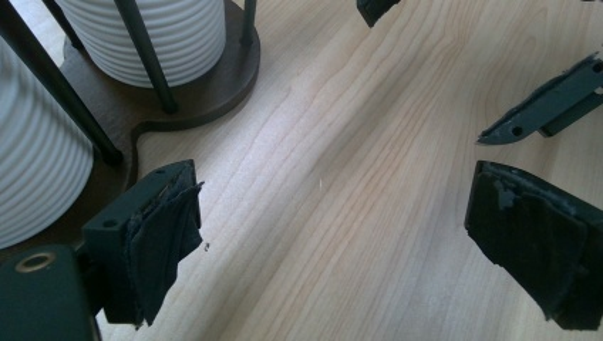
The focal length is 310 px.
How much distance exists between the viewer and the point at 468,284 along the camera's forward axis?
0.163 metres

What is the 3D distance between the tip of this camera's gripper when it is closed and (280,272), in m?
0.064

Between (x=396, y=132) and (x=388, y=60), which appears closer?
(x=396, y=132)

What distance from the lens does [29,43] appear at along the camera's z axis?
0.083 meters

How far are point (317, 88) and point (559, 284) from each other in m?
0.160

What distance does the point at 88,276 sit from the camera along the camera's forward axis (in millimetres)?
61

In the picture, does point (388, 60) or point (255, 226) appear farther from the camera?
point (388, 60)

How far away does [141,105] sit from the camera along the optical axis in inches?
6.30

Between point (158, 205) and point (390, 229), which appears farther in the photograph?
point (390, 229)

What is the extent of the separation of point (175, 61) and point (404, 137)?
139 millimetres

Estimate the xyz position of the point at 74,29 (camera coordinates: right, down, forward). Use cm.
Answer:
(-10.5, -6.6, 14.2)

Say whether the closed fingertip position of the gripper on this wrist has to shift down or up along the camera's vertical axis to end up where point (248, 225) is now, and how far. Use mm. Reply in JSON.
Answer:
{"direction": "down", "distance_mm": 26}

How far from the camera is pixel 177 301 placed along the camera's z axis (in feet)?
0.448

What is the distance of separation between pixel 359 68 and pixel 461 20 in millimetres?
115

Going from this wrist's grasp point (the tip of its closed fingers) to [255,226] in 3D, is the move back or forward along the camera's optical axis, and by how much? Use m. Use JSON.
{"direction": "forward", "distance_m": 0.045}

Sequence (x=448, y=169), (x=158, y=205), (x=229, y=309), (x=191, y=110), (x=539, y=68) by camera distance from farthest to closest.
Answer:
1. (x=539, y=68)
2. (x=448, y=169)
3. (x=191, y=110)
4. (x=229, y=309)
5. (x=158, y=205)

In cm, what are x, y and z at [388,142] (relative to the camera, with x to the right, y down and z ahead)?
(5.4, -1.7, 19.1)

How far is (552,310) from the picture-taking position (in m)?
0.069

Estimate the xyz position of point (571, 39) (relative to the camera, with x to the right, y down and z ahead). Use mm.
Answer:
(237, -116, 270)

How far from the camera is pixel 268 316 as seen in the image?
14.1 centimetres

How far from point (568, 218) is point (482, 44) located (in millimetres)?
233

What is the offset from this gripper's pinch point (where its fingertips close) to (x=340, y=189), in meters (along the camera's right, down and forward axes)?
(0.012, 0.009, 0.061)

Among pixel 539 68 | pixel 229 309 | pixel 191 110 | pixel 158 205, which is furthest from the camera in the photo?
pixel 539 68

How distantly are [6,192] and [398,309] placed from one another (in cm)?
16.7

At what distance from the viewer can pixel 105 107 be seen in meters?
0.156

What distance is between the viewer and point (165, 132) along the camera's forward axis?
169 millimetres

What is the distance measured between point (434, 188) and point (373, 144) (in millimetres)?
45
